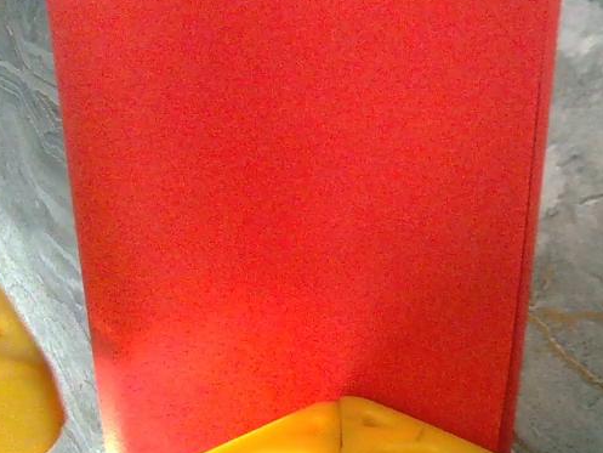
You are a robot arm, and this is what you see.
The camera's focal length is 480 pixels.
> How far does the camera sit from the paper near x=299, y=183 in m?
0.083
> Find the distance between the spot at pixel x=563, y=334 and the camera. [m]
0.064
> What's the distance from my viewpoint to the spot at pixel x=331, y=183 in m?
0.079
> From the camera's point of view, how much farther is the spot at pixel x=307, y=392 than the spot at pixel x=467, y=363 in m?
0.022
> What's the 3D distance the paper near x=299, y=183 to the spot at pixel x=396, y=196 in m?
0.018
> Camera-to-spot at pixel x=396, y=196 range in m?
0.073
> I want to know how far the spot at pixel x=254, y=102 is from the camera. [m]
0.085
